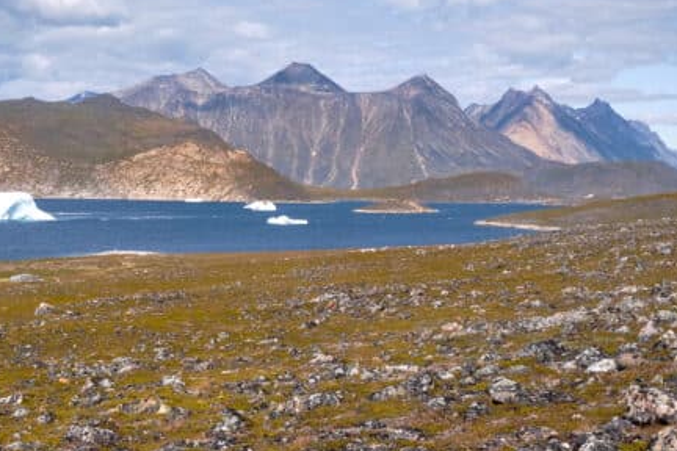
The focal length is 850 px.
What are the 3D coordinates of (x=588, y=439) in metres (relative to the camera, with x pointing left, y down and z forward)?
(-5.47, 4.82, 20.20)

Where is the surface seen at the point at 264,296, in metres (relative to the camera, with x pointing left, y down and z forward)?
(5.91, 5.52, 64.99)

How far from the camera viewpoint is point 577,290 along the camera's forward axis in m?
52.3

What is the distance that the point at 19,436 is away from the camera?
25.8 metres

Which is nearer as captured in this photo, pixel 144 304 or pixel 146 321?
pixel 146 321

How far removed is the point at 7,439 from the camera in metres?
25.5

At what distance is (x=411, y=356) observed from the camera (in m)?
35.3

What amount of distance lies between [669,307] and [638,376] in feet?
45.8

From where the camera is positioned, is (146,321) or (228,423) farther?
(146,321)

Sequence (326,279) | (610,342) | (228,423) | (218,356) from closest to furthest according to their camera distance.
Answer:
(228,423) < (610,342) < (218,356) < (326,279)

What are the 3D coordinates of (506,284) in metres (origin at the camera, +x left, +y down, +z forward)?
(-11.00, 4.00, 59.67)

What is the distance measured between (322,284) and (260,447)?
49103mm

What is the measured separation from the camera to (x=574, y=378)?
2802 cm

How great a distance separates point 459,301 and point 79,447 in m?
31.8

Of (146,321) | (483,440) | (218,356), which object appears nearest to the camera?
(483,440)

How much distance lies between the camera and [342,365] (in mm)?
34224

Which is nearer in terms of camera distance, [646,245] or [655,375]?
[655,375]

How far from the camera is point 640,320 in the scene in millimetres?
37460

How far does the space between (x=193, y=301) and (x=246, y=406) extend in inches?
1463

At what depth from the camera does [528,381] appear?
28.0 metres

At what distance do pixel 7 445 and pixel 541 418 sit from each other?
15.4m

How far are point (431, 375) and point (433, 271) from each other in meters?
46.0

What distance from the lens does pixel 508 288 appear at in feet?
185
